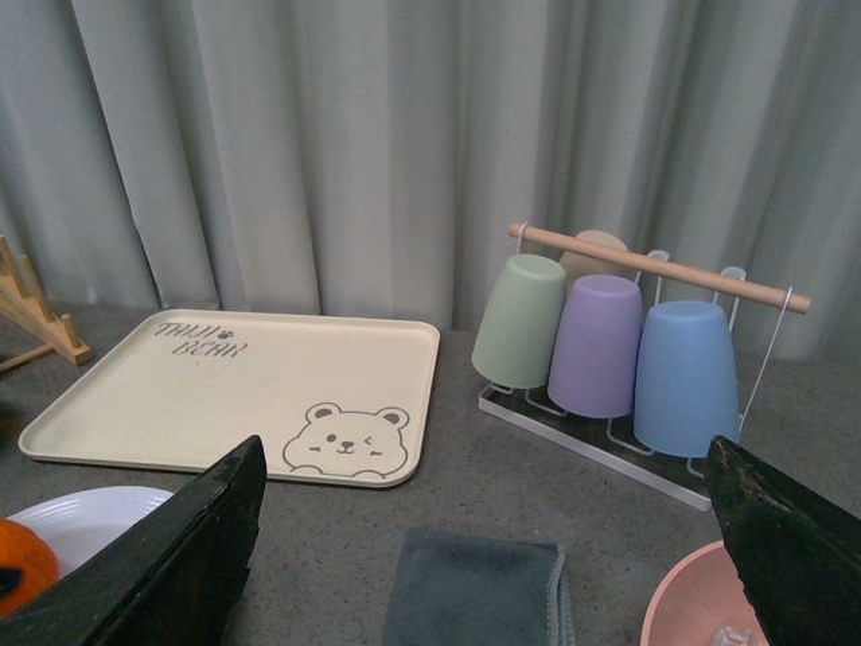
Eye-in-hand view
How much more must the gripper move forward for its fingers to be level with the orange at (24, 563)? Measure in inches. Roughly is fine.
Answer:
About 5in.
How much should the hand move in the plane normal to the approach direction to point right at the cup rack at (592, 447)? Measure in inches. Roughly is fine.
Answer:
5in to the right; 11in down.
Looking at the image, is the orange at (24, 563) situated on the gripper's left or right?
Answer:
Left.
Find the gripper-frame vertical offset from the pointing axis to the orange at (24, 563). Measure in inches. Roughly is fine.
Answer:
9in down.
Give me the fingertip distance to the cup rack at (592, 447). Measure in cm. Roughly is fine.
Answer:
About 42cm.
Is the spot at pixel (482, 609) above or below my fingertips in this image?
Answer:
Below.
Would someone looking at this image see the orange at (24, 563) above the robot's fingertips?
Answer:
No.
